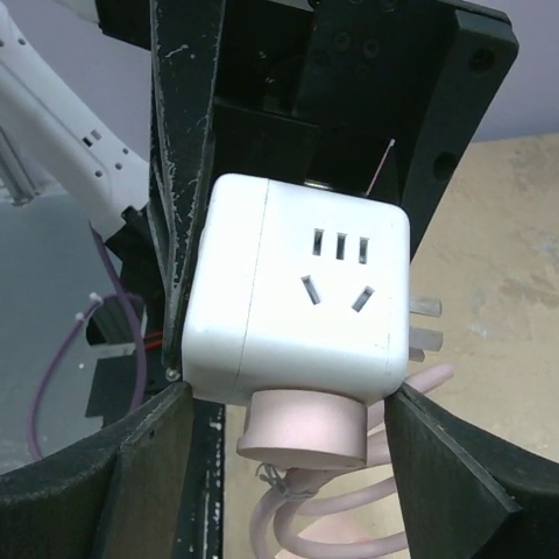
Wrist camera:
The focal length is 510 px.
Distance from the claw tips to the plug at (298, 309) is estimated at 3.1 centimeters.
